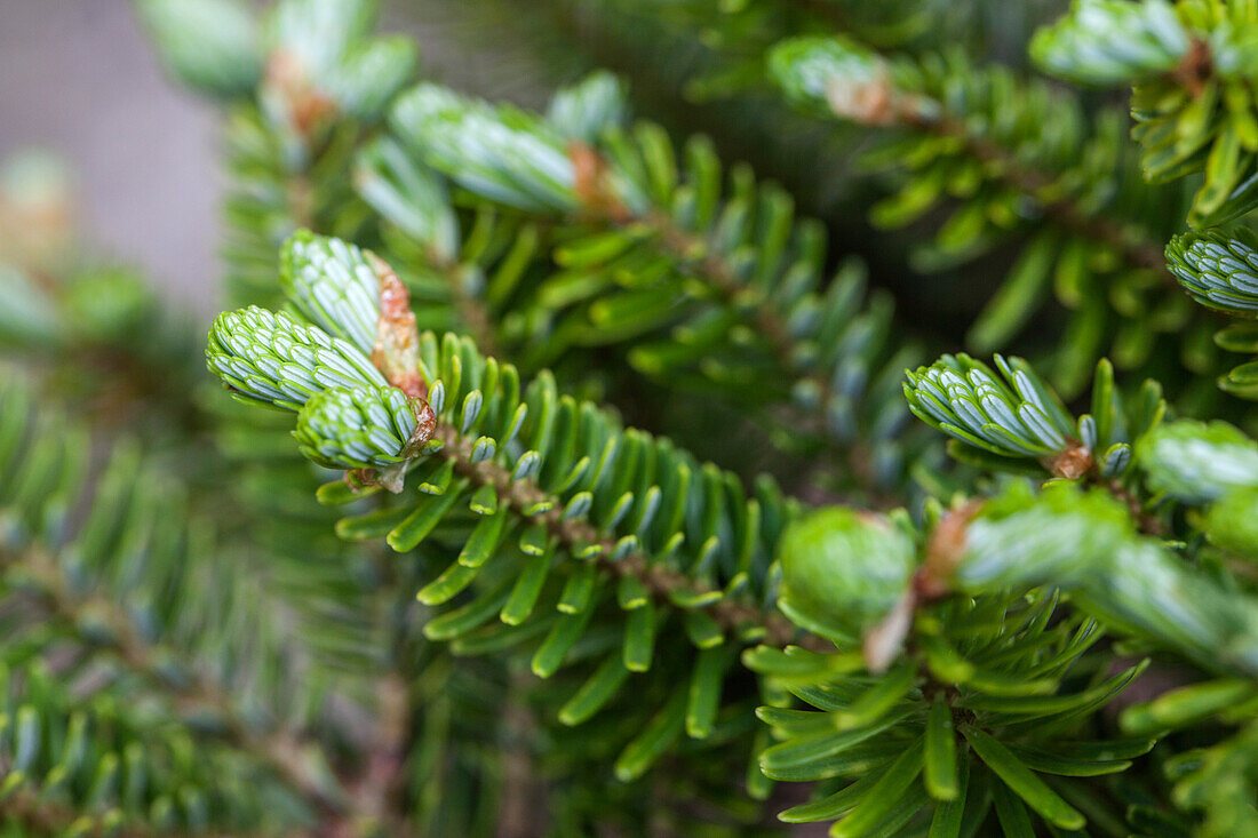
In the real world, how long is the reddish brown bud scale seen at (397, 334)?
0.019 m.
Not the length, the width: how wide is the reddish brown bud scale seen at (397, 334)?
0.005 m.
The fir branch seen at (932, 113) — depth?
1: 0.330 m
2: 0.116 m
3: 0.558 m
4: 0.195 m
4
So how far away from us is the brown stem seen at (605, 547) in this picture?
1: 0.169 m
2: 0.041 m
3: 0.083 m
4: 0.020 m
1
